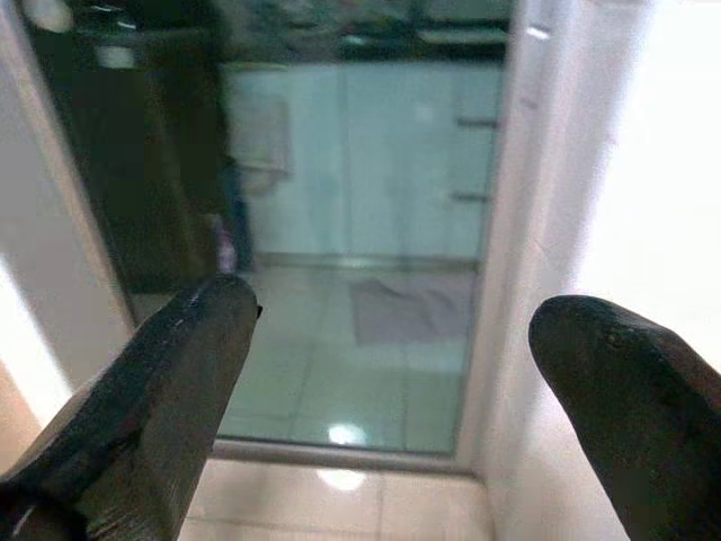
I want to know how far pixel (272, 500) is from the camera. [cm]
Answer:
84.3
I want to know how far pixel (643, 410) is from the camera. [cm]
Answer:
7.0
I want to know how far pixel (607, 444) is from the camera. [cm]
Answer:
7.8
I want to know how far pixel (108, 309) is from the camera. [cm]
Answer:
74.4
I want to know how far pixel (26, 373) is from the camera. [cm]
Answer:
66.1
